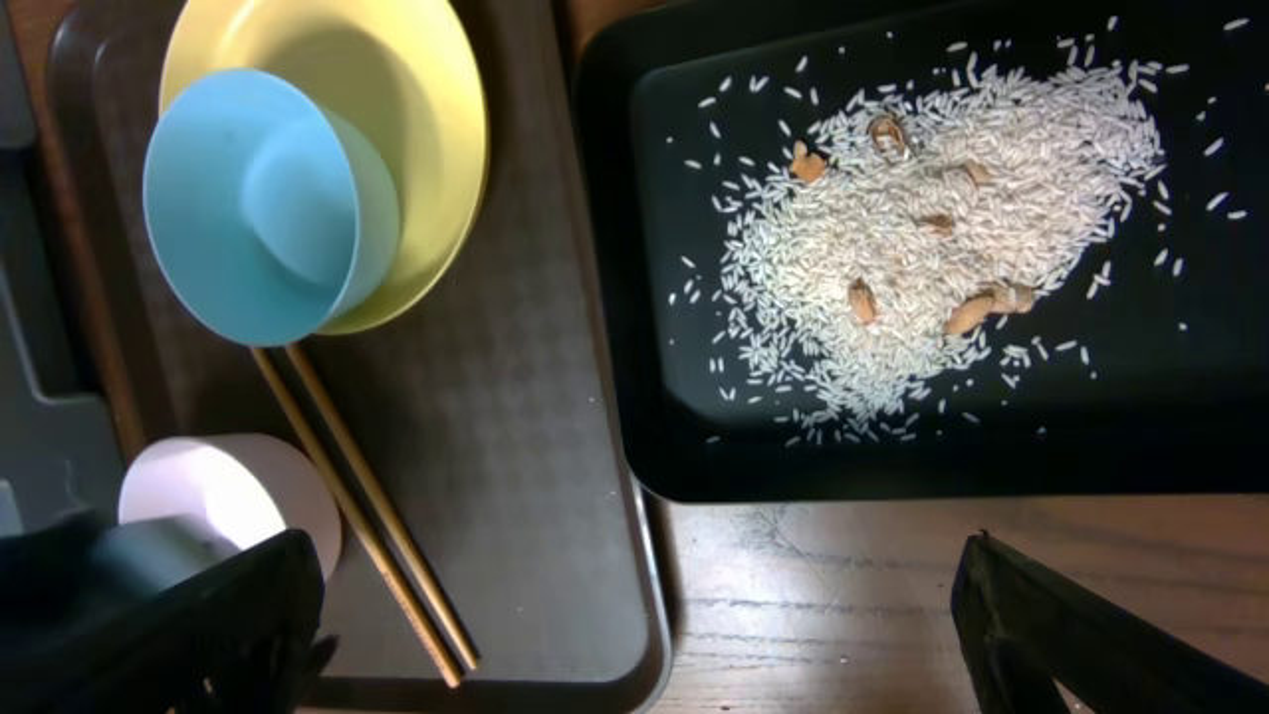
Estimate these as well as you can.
What's the camera depth reading for the black tray @ column 1170, row 413? Roughly is fine.
Answer: 24 cm.
Is the blue bowl's width under 20 cm? (yes/no)
Answer: Yes.
what is distance between the black tray @ column 1170, row 413 and the yellow plate @ column 377, row 58
Roughly is fine.
Answer: 37 cm.
